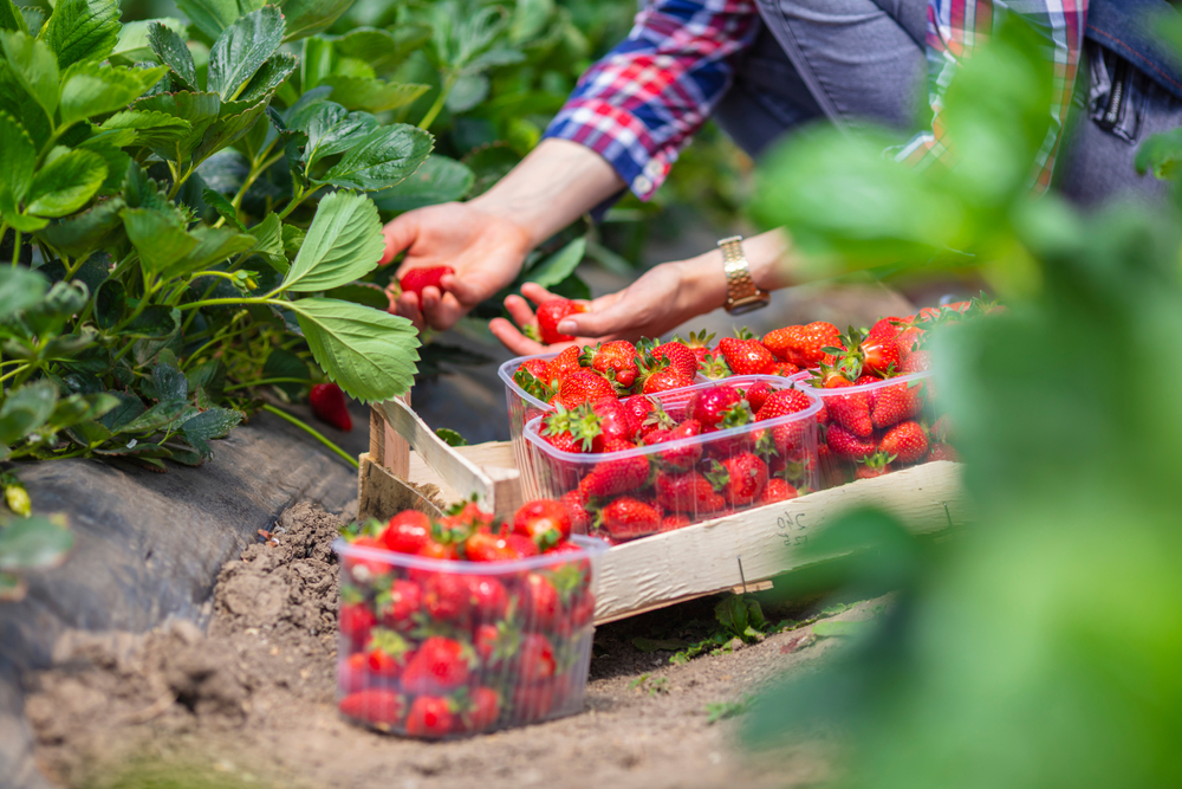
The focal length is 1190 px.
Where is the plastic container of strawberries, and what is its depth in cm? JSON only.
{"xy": [680, 467], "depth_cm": 69.0}
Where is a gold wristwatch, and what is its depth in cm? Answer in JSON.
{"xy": [740, 279], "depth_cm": 96.4}
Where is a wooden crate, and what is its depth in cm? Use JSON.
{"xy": [656, 555], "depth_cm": 68.0}
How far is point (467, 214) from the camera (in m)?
0.994
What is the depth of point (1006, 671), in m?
0.412
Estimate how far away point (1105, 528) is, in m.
0.421
